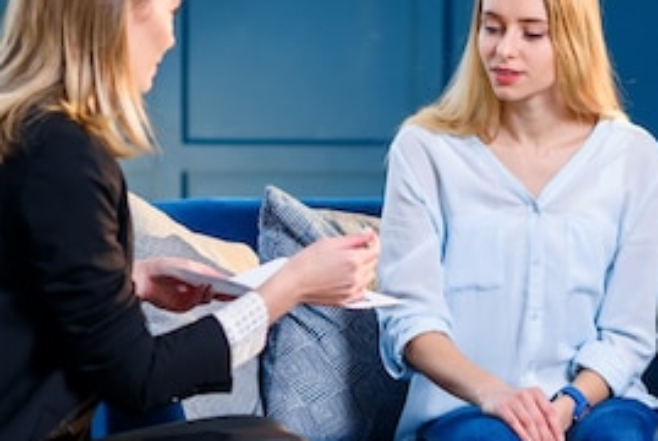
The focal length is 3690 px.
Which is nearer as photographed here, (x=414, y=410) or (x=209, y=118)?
(x=414, y=410)

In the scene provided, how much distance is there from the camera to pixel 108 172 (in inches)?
153

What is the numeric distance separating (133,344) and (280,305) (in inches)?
15.6

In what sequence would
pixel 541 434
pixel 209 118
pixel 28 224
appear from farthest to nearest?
pixel 209 118
pixel 541 434
pixel 28 224

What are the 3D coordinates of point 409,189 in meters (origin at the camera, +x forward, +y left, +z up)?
(5.49, -0.12, 0.05)

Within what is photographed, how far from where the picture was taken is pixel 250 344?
13.7 ft

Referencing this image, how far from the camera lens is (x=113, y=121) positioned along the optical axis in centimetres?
399

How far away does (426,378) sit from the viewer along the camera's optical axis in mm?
5301

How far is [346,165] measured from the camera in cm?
886

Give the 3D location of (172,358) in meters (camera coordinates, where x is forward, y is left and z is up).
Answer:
(4.01, 0.17, -0.15)

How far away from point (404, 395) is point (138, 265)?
127 cm

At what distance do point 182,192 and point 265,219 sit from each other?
3007 mm

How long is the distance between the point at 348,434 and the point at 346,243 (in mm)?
1237

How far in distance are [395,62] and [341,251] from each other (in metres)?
4.55

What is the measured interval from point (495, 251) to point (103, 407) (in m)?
0.63

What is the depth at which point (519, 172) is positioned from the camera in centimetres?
554

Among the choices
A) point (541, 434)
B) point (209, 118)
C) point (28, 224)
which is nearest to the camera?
point (28, 224)

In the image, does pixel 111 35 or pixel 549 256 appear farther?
pixel 549 256

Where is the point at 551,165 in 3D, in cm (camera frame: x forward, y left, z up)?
(556, -34, 8)

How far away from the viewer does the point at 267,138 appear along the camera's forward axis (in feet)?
29.1

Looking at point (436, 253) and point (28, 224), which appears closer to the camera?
point (28, 224)

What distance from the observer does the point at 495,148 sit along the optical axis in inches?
220

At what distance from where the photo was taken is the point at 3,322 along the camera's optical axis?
390 cm
